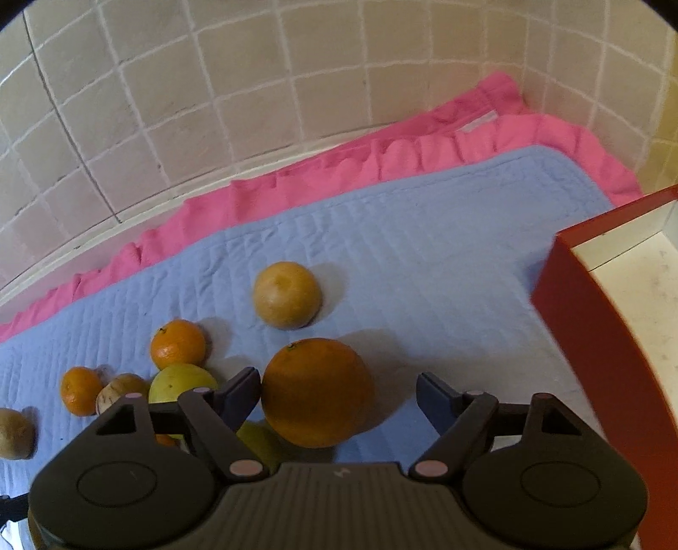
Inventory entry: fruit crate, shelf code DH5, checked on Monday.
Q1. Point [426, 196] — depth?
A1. 269 mm.

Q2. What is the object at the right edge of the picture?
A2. A red box with a white interior

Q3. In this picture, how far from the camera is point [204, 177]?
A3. 294 mm.

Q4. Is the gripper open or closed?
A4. It is open.

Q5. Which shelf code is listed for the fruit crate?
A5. The shelf code listed for the fruit crate is DH5.

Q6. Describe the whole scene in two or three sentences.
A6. A black two-fingered gripper reaches over a light blue quilted cloth with a pink ruffled edge, where several round fruits are scattered. A red-sided box with a pale interior stands to one side. Beige tiles cover the wall behind.

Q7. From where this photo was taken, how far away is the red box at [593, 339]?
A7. 136 mm.

